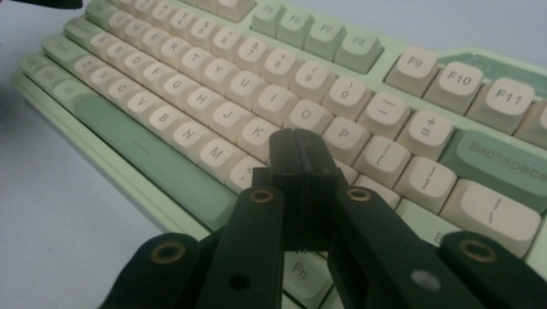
(1) Can you tell how far the keyboard at pixel (194, 109) is from the camera? [cm] Roughly is fine. Digits only.
Solution: 14
(2) What's the straight distance from the keyboard at pixel (194, 109) over to the point at (530, 83)? [cm] Roughly is fine. Digits only.
Solution: 15
(3) Length of the straight line joining the point at (312, 220) and the point at (32, 233)? [cm] Roughly is fine. Digits only.
Solution: 17
